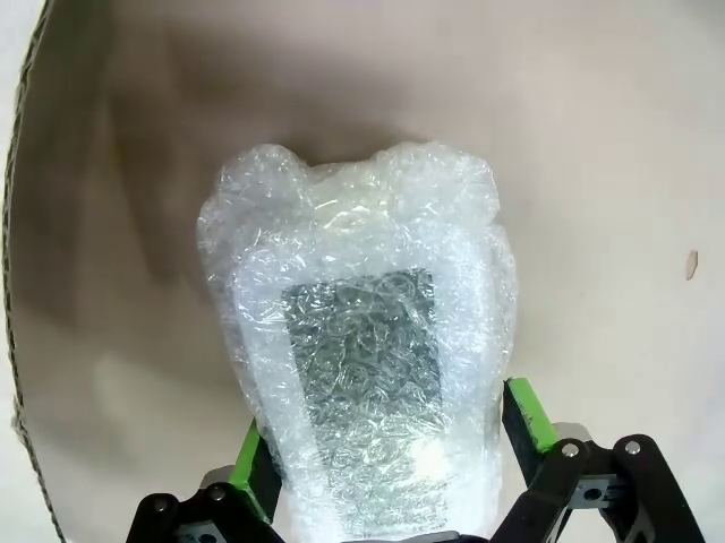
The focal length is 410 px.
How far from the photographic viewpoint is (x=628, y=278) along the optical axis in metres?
0.196

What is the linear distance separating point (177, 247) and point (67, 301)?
2.63 inches

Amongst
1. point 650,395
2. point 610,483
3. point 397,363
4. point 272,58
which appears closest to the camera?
point 610,483

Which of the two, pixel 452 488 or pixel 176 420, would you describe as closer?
pixel 452 488

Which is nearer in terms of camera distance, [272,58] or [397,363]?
[397,363]

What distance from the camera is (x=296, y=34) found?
14.3 centimetres

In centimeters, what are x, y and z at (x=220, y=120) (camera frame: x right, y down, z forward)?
(-5.3, -6.4, 15.0)

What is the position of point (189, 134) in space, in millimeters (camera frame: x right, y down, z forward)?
(-66, -59, 150)

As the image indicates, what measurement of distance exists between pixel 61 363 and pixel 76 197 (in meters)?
0.088

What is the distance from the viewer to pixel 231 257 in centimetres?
10.8

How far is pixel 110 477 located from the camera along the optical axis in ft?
0.644

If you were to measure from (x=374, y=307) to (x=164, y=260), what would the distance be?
10.4 cm

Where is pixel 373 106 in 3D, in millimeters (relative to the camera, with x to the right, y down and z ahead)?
(8, -70, 155)

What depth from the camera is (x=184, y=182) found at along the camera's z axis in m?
0.155

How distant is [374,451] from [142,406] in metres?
0.132

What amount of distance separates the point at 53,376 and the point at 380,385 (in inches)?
7.03

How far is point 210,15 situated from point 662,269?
272 mm

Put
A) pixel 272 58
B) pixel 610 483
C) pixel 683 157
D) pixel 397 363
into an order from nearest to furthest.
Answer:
pixel 610 483, pixel 397 363, pixel 272 58, pixel 683 157

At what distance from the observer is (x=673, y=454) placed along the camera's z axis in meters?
0.265

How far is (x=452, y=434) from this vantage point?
11.8 cm

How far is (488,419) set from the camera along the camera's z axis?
0.117 meters

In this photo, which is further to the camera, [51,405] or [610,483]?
[51,405]

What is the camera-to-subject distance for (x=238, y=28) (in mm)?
139
